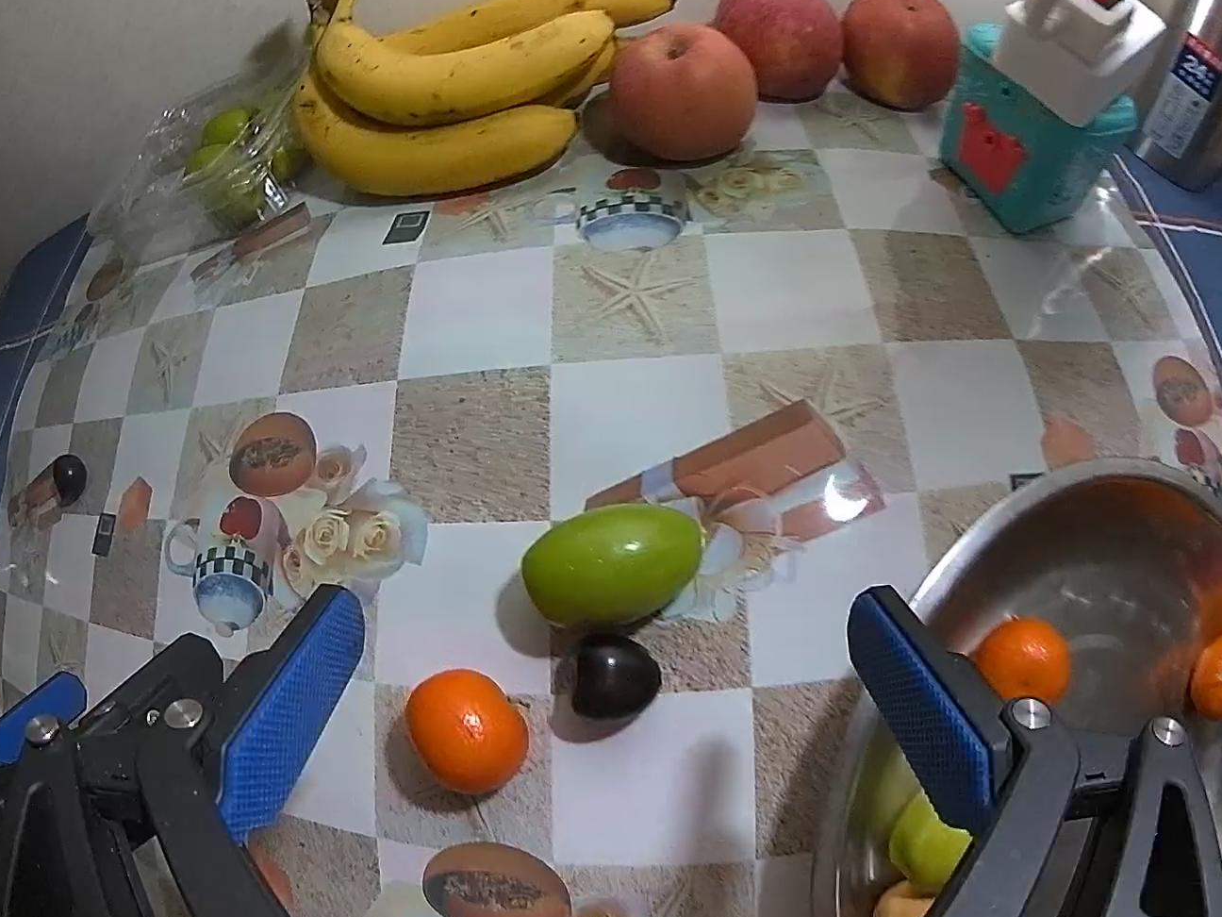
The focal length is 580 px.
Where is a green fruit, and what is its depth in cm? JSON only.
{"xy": [617, 561], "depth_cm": 16.3}
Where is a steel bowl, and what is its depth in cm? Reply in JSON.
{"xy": [1078, 561], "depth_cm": 16.0}
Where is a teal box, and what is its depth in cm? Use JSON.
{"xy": [1026, 161], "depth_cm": 19.2}
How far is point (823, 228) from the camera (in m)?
0.238
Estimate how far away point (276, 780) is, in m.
0.067
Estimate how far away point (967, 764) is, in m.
0.060
